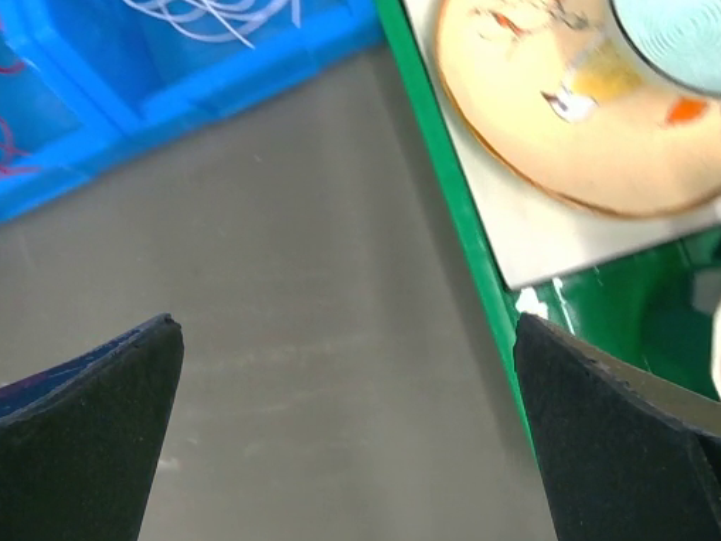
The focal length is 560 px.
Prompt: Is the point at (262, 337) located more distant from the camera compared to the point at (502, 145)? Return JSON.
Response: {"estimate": true}

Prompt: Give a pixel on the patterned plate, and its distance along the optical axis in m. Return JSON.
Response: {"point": [588, 89], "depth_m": 0.302}

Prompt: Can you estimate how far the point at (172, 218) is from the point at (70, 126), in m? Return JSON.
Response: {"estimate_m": 0.094}

